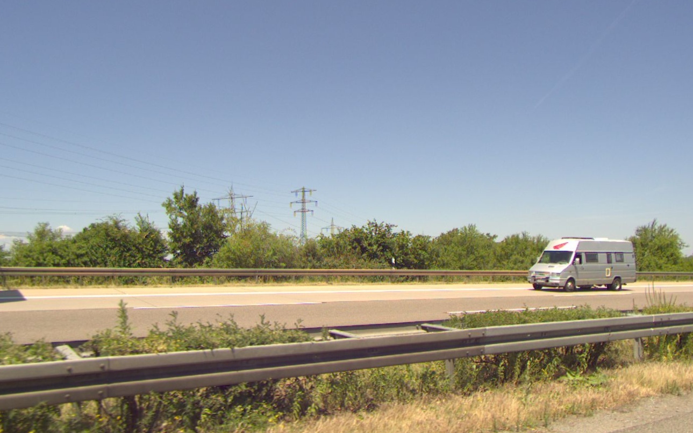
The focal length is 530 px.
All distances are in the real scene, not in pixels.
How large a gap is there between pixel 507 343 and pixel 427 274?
28.1 meters

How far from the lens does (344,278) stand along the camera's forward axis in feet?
87.4

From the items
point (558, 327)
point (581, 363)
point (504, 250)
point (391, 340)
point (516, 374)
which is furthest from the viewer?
point (504, 250)

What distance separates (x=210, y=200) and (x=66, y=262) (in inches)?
311

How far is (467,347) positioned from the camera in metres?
5.79

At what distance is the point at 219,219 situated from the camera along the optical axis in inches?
1070

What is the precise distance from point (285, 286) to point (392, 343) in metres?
16.4

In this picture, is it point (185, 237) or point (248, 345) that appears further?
point (185, 237)

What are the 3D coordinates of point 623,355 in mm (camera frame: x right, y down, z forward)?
(3977, 1933, 7817)

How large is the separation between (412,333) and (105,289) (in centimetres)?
1495

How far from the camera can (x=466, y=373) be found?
6.16 meters

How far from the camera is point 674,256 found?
53551mm

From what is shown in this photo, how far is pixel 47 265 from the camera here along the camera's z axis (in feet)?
63.4

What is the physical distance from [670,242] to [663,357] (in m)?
52.4

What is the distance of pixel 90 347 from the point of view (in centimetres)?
408

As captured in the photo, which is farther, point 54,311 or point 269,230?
point 269,230

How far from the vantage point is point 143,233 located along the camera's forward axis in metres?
24.4

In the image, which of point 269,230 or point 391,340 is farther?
point 269,230

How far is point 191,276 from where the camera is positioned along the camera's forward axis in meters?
25.3

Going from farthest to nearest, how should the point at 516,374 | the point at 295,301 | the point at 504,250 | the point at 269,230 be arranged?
the point at 504,250 > the point at 269,230 > the point at 295,301 > the point at 516,374

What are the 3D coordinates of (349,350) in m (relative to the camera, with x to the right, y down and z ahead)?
(0.02, 1.23, 5.00)

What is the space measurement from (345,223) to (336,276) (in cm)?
596

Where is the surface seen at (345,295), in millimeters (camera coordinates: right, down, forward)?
(-37, 2625, 18224)
